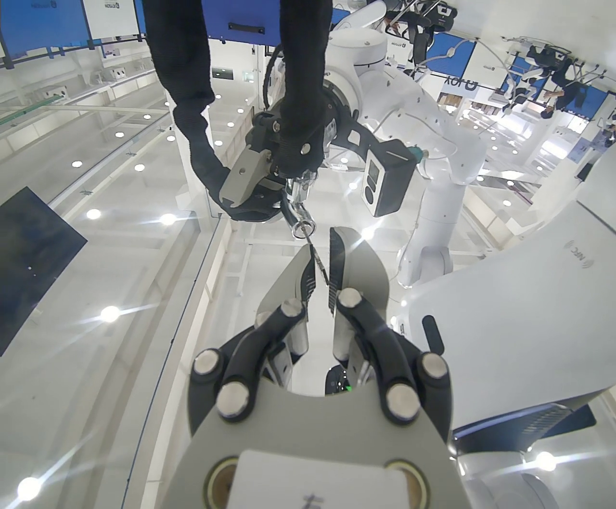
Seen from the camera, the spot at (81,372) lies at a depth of 3.03 m.
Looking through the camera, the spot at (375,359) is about 0.07 m away.
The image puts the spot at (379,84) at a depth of 0.29 m.
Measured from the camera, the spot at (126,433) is 2.81 m away.
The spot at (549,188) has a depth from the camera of 3.48 m.
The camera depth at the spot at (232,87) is 6.35 m.
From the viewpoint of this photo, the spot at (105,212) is 4.32 m away.
